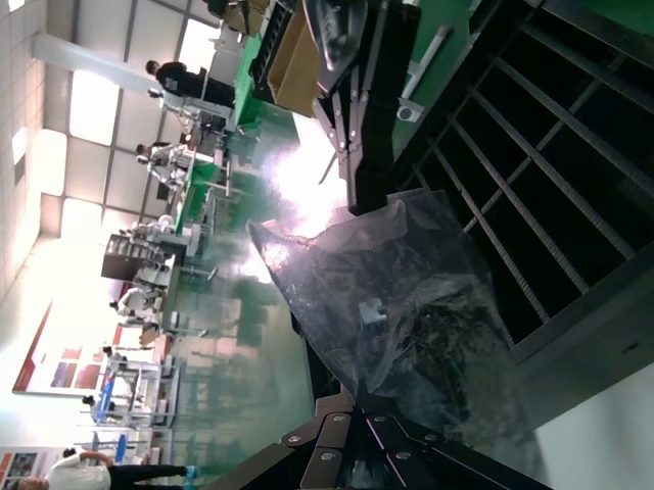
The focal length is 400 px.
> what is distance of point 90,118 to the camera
That's 7.22 m.
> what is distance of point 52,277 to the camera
That's 7.88 m.
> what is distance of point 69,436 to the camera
That's 6.66 m.
